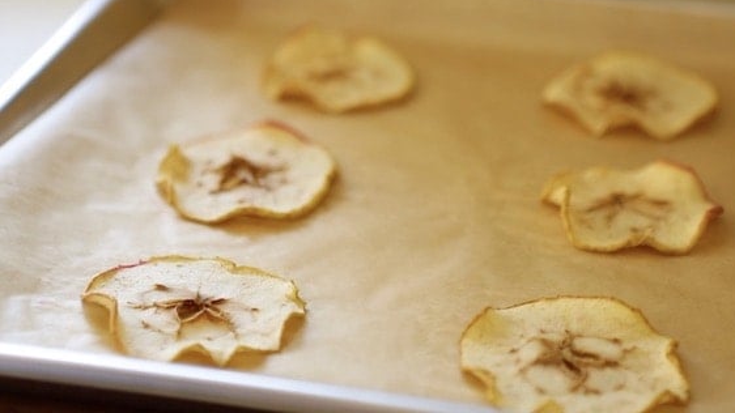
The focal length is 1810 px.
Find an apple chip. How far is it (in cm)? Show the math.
Pixel: (195, 306)
Edges: (83, 298), (302, 314)
Span in pixels = √((302 - 83)² + (314 - 298)²) = 220 px
Actual span ≈ 6.3 cm
Distance from the camera = focal length × actual span / span in pixels = 1810 × 6.3 / 220 = 51.8 cm
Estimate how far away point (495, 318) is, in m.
0.516
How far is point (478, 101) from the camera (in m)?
0.642
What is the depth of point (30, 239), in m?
0.543
